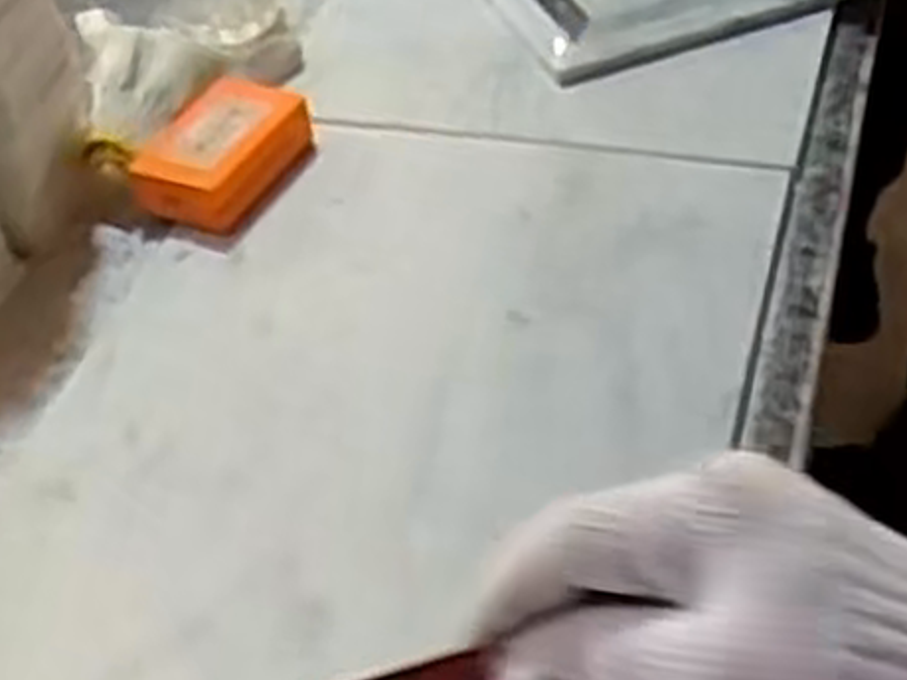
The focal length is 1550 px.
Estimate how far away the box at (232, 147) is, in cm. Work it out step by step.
Edges: (158, 221), (290, 88)
True size ≈ 10.2 cm
Size in pixels = sqrt((290 - 158)^2 + (221 - 88)^2) = 187 px
Distance from the camera = focal length * true size / size in pixels = 1550 * 10.2 / 187 = 84.5 cm
